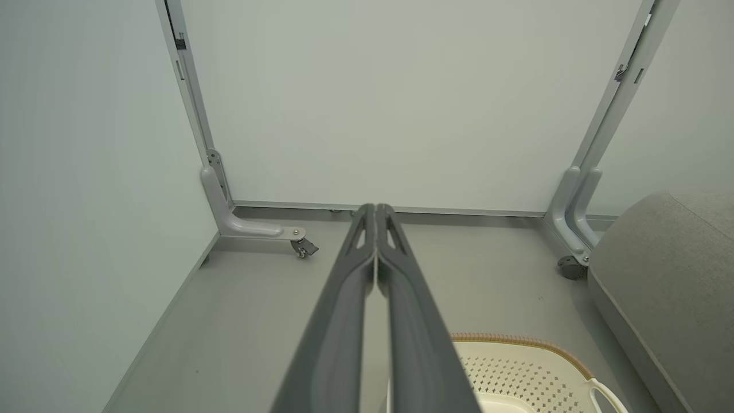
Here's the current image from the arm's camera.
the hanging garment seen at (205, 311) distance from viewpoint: no hanging garment visible
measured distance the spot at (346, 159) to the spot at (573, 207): 67.5 centimeters
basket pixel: (515, 366)
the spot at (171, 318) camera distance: 58.8 centimeters
